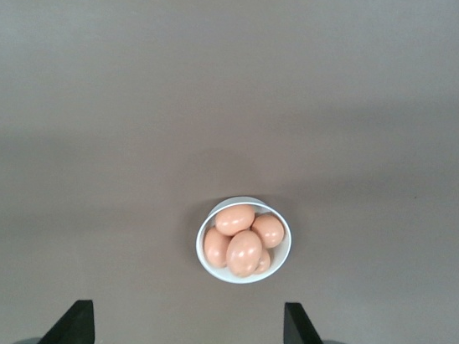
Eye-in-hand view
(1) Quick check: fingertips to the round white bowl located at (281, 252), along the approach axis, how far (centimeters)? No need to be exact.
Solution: 25cm
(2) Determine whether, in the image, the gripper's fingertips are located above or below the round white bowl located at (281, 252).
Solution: below
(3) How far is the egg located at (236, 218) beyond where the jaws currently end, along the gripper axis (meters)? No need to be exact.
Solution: 0.23m
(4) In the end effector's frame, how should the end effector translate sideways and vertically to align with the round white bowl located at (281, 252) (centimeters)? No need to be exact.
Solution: right: 10cm, down: 5cm
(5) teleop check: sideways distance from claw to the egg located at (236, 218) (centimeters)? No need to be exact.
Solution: right: 4cm
